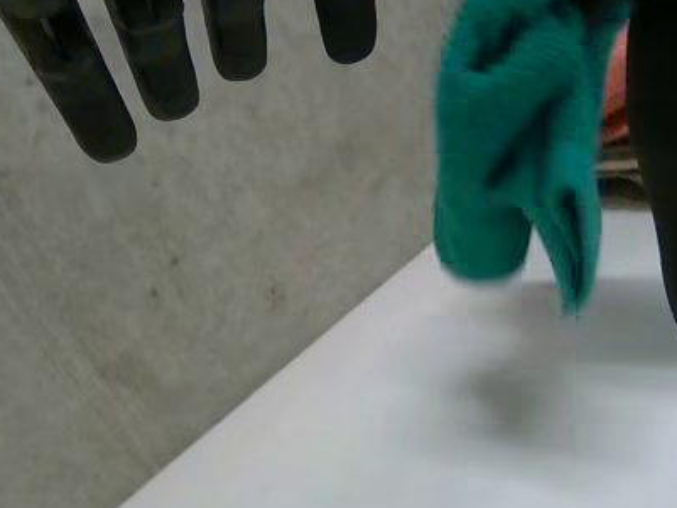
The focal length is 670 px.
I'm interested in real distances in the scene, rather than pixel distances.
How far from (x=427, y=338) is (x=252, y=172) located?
28.6 cm

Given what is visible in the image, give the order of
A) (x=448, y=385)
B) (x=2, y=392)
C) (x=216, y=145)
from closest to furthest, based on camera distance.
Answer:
1. (x=448, y=385)
2. (x=2, y=392)
3. (x=216, y=145)

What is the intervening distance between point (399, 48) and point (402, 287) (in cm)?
32.8

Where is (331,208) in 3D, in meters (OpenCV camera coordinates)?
(-0.008, -0.054, 0.807)

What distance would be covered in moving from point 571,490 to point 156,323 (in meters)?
0.462

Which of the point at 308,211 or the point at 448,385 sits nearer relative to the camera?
the point at 448,385

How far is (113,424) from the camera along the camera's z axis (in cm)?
64.7

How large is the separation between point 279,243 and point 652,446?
499 mm

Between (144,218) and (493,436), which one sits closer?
(493,436)

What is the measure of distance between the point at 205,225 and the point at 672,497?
533mm

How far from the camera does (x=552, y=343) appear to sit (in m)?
0.483

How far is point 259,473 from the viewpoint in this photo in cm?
54.1

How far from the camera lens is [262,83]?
0.770 m

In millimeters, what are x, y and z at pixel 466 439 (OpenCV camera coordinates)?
(85, 123, 430)

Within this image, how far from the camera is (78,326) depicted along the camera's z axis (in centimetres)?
63.8

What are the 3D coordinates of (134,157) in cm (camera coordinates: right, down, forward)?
(-20.6, -9.6, 68.2)

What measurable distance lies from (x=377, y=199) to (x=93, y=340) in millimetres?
382

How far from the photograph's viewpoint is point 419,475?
16.65 inches

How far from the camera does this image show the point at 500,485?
37.2 centimetres

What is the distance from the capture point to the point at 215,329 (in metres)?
0.714

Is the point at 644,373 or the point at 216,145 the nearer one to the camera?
the point at 644,373

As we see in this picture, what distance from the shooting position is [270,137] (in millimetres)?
770

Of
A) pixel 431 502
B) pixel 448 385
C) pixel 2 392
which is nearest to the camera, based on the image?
pixel 431 502
